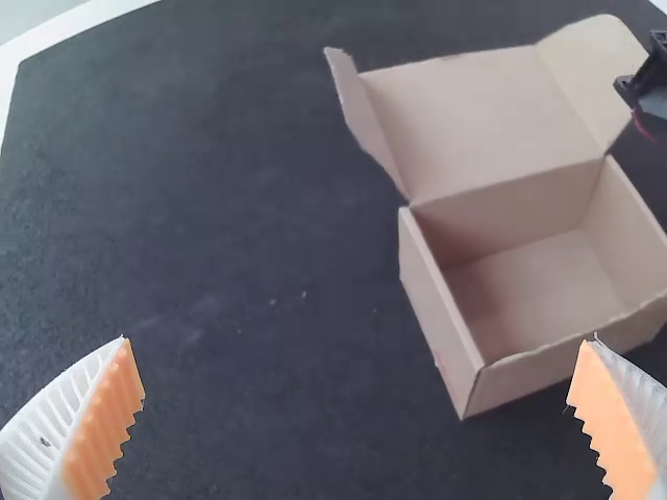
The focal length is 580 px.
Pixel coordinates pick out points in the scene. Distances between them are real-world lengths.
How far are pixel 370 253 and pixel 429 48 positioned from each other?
30.8cm

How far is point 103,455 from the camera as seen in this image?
0.334 ft

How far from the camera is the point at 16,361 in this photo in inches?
16.58

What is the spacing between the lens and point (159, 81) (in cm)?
63.6

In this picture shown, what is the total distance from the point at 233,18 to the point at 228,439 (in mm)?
571

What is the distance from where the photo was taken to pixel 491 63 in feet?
1.44

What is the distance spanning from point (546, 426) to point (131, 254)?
376mm

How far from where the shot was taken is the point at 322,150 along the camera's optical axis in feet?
1.78

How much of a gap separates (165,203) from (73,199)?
0.12 meters

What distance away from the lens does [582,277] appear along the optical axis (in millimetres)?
443

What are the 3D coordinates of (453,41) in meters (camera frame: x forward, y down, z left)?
(0.649, -0.268, -0.115)

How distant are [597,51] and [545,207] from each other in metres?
0.14

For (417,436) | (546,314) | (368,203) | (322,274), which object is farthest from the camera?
(368,203)

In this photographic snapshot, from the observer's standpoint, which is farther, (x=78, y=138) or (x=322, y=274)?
(x=78, y=138)

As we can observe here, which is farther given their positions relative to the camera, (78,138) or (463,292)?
(78,138)

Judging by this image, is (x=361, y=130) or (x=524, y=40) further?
(x=524, y=40)

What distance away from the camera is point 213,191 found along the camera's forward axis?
0.52 metres

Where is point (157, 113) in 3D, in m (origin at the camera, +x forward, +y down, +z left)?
(0.598, -0.167, 0.229)

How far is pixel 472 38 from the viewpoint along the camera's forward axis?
0.65 m

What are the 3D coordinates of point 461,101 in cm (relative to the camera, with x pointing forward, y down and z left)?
(42.0, -12.1, -7.8)

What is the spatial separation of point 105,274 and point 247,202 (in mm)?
148

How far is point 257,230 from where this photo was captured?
0.49m

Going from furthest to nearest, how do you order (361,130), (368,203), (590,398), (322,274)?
(368,203), (322,274), (361,130), (590,398)
